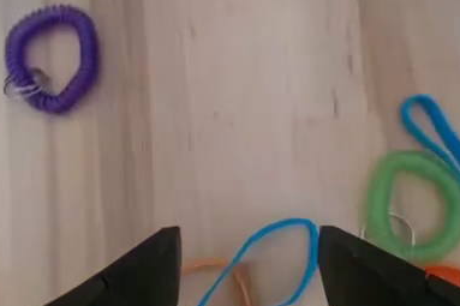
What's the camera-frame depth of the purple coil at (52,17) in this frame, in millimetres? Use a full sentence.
The distance from the camera to the purple coil at (52,17) is 192 millimetres.
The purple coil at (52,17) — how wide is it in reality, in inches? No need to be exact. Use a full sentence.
The estimated width of the purple coil at (52,17) is 2 inches.
